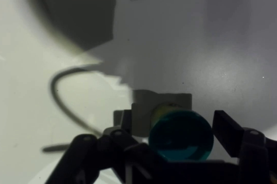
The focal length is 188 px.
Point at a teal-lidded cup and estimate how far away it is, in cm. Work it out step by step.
Location: (181, 135)
Edges: (150, 130), (213, 136)
Size in pixels = sqrt((213 - 150)^2 + (136 - 130)^2) = 63 px
True size ≈ 5.1 cm
Depth = focal length * true size / size in pixels = 188 * 5.1 / 63 = 15.2 cm
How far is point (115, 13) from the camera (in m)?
0.176
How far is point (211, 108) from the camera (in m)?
0.199
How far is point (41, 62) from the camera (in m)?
0.183
